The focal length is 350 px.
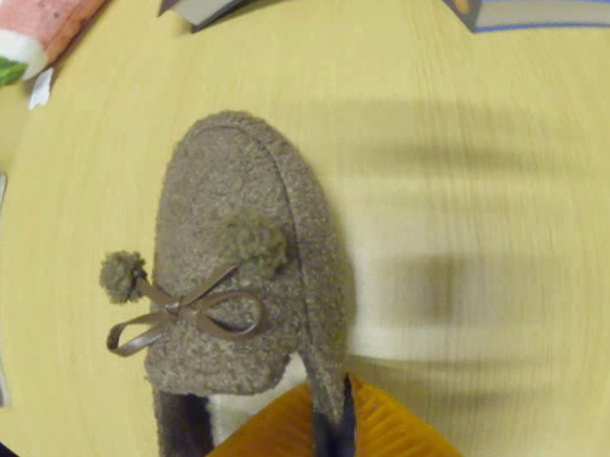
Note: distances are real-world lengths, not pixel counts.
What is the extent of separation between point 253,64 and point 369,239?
16.1 cm

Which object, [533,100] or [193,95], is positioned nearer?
[533,100]

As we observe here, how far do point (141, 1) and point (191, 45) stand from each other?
6.94 inches

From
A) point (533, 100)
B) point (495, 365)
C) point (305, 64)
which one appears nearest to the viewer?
point (495, 365)

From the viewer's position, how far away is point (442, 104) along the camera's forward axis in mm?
183

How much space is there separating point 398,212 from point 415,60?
118 millimetres

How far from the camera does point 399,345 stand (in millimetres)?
158

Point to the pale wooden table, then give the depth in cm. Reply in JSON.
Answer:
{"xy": [565, 213], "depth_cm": 15.4}

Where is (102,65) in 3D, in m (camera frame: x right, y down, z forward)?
(-0.208, -0.182, 0.268)

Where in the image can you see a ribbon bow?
[179, 309]

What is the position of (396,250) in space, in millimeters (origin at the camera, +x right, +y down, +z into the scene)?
(45, 13, 171)

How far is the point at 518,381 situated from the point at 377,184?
0.469 feet

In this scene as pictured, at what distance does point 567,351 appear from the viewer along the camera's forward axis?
0.137 metres

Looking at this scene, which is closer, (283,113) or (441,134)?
(441,134)

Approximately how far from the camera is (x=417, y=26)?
199mm

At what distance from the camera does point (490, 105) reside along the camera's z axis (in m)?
0.176

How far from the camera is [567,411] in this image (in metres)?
0.126

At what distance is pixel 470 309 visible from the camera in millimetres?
156

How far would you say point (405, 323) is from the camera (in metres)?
0.161
